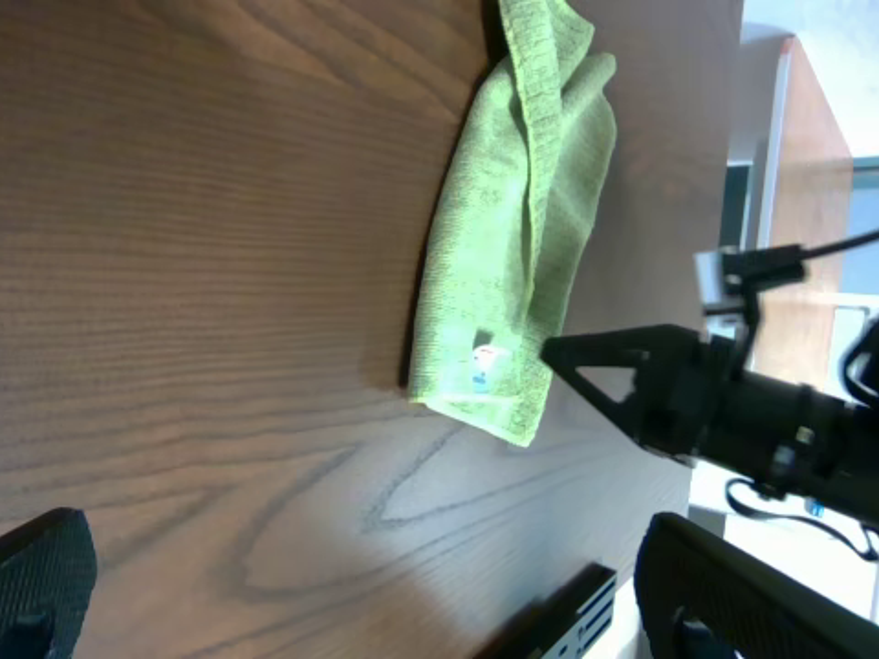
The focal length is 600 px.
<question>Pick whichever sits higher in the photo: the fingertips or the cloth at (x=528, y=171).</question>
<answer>The cloth at (x=528, y=171) is higher in the photo.</answer>
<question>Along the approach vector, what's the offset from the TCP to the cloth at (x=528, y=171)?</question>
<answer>About 32.4 cm, forward only.</answer>
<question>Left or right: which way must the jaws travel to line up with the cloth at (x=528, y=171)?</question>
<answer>Hmm, right.</answer>
